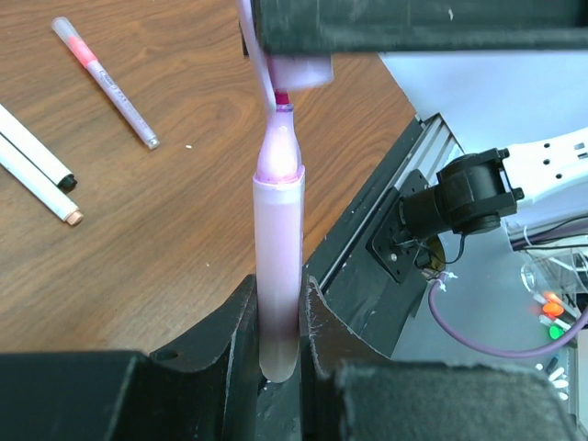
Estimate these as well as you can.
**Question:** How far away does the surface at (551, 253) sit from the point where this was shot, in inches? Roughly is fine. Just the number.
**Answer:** 28

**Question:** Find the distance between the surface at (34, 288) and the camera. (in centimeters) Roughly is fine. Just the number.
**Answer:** 23

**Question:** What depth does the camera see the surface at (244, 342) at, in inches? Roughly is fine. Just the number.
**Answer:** 3

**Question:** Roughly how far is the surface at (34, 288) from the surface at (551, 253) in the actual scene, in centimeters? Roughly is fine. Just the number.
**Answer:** 84

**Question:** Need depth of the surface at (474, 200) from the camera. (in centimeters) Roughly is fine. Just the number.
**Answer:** 39

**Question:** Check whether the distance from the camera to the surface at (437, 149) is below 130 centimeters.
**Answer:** yes

